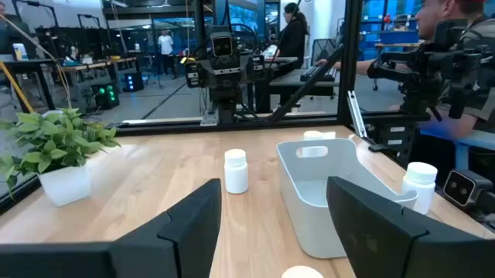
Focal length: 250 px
> lateral delta fingertips to the bottle at (236, 164)
I need it in metres. Leave out the unit. Use signs: + is right.
-0.033
> How far should the end effector advance along its axis to be level with the bottle at (236, 164), in metres? Leave out the unit.
0.284
